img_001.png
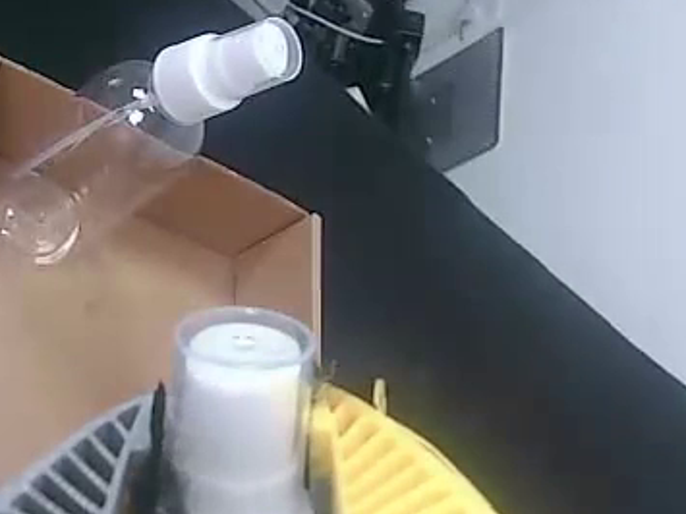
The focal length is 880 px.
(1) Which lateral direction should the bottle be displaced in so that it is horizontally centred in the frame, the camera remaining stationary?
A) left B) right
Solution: B) right
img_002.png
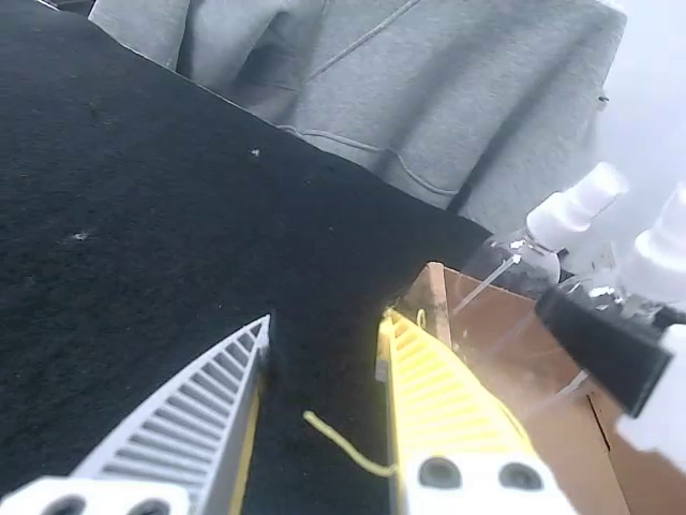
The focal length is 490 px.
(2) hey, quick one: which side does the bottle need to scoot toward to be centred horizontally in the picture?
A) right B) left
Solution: B) left
